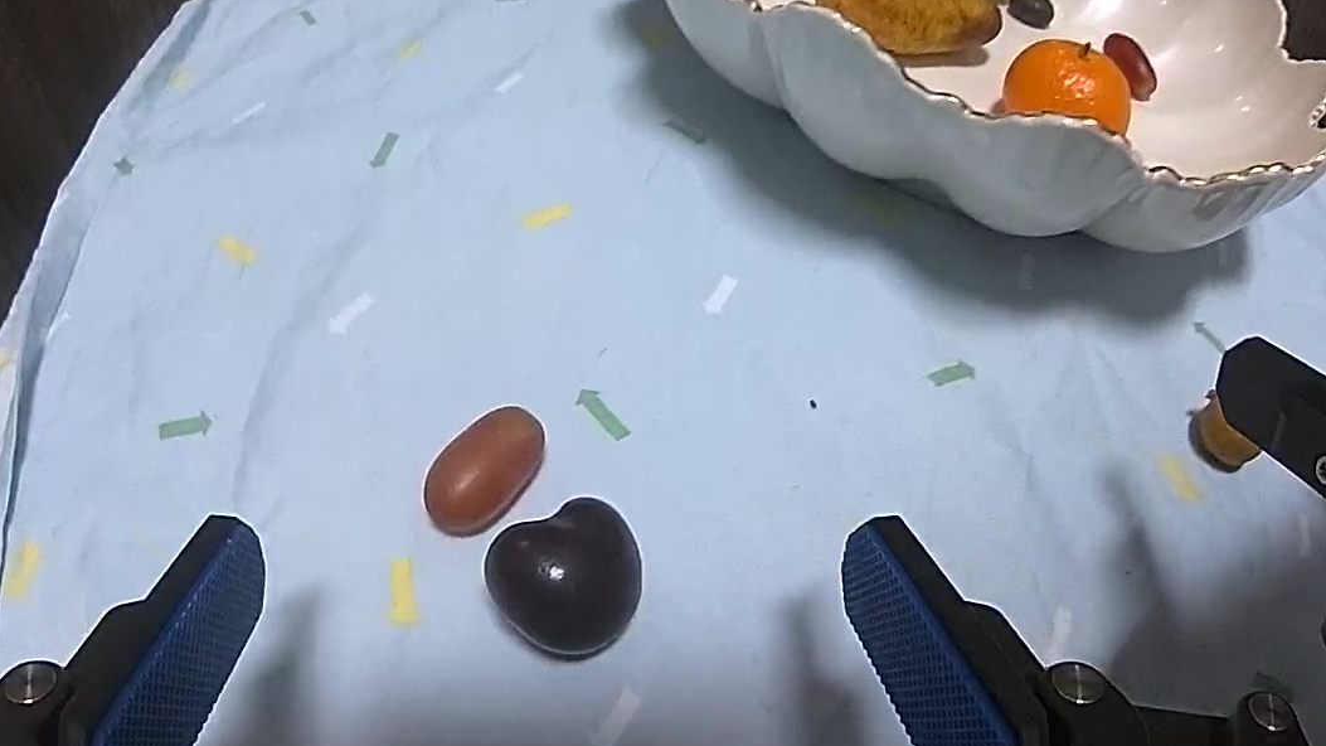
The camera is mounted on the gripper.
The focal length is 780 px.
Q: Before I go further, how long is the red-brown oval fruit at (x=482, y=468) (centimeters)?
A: roughly 3.1 cm
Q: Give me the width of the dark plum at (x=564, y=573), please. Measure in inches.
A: roughly 1.1 in
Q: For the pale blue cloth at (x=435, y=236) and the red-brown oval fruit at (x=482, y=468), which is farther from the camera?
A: the pale blue cloth
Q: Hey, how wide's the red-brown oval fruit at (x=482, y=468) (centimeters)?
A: roughly 1.8 cm
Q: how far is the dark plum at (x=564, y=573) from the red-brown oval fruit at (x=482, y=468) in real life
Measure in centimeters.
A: roughly 3.3 cm
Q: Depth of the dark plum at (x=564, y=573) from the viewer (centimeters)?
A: roughly 13.0 cm
